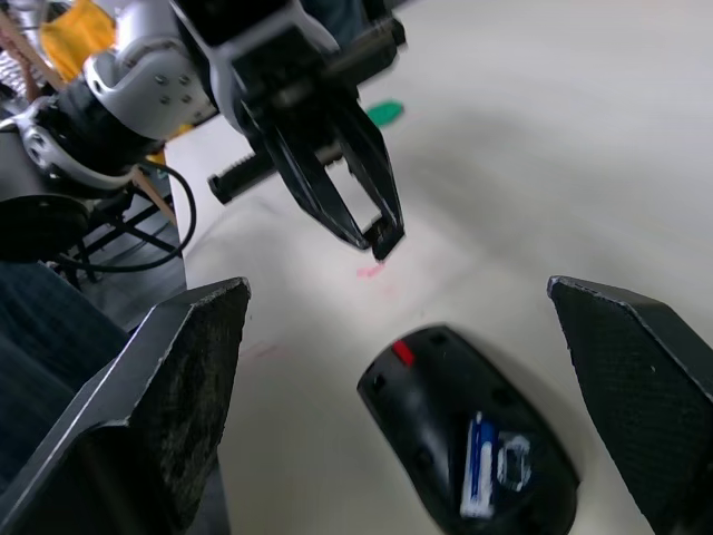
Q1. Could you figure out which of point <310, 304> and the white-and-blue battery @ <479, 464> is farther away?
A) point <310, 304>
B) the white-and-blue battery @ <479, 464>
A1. A)

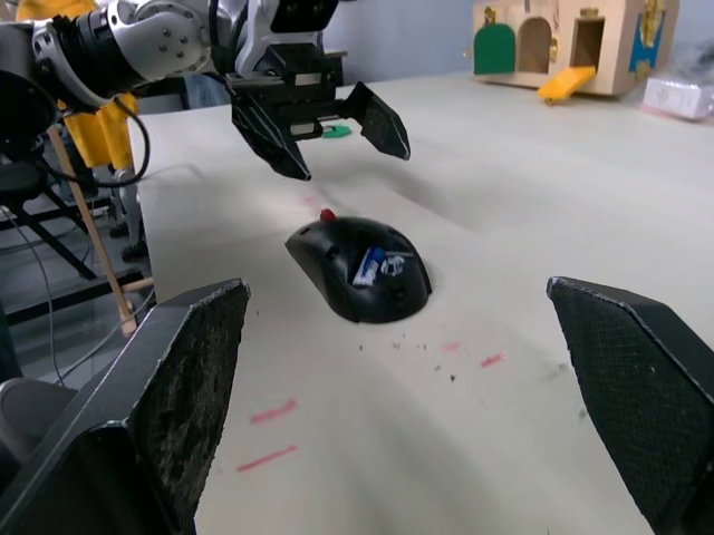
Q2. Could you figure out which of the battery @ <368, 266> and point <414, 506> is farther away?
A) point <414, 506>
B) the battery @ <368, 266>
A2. B)

